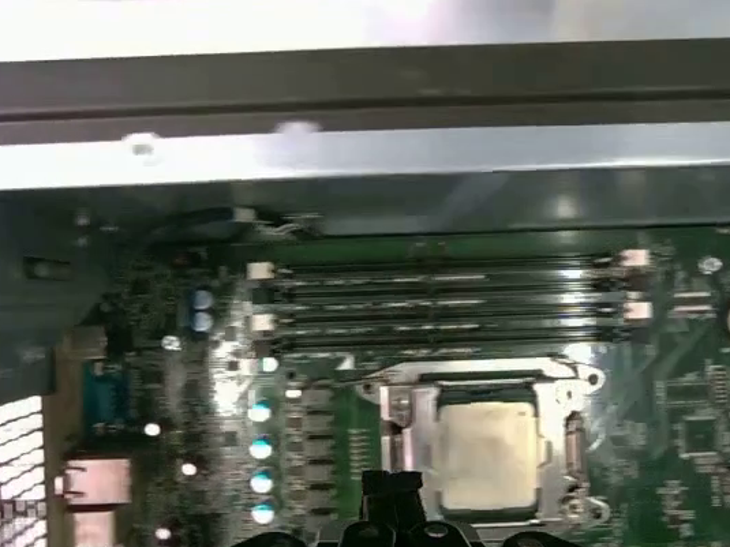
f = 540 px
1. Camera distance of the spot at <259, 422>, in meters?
Its depth is about 0.223 m.
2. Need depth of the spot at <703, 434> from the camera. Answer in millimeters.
226 mm.
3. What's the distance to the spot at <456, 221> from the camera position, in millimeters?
Close to 204 mm.
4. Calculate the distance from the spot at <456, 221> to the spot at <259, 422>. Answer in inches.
Somewhere around 4.5 in.
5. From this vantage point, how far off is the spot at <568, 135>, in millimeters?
About 80 mm.
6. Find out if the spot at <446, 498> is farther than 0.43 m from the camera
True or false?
False.
